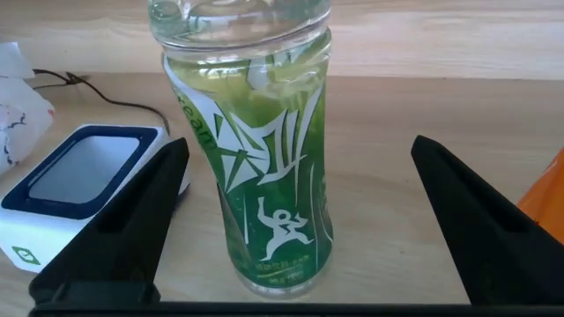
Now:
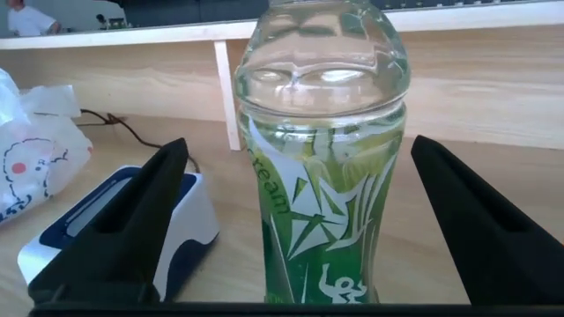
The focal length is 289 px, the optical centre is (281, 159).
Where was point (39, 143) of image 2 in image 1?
out of view
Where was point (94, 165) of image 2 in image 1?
[59, 128]
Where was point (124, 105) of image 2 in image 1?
[84, 62]
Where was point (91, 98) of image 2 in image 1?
[45, 56]
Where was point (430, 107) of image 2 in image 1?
[400, 44]
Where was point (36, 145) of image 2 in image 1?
out of view
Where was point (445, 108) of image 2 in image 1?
[414, 44]
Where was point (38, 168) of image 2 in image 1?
out of view
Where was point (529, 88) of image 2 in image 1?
[496, 17]
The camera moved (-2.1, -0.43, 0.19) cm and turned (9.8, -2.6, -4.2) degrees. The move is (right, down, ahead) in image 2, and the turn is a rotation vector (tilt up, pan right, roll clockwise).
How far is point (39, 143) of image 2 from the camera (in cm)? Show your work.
Match in image 1: out of view, so can't triangulate
Estimated depth ≈ 34.6 cm
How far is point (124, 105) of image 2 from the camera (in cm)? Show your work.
Match in image 1: (84, 62)
Lens distortion: small
With the camera's turn undone = (84, 62) rotated by (-9.8, 2.6, 4.2) degrees = (116, 104)
Parallax in x = 116 - 124 = -8 px, too small to triangulate
Estimated depth ≈ 64.7 cm
